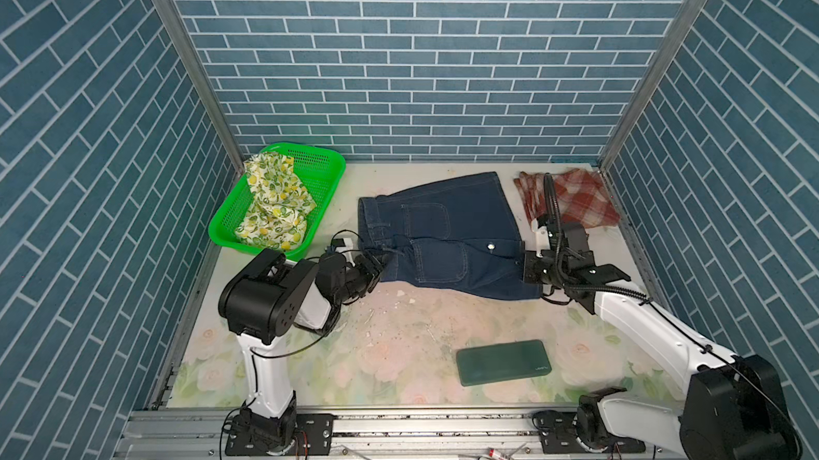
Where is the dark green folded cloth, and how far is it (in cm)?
(510, 361), 84.4 cm
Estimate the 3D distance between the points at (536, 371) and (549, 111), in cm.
71.6
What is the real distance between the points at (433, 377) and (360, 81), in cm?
76.7
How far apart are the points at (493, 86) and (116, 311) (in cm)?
101.3
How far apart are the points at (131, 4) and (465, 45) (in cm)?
74.0
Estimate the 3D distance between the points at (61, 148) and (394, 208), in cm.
73.2
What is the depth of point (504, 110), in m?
1.132
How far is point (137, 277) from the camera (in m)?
0.793
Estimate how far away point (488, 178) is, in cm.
119.2
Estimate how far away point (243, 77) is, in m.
1.041
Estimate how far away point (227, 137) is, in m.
1.169
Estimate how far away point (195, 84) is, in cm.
101.8
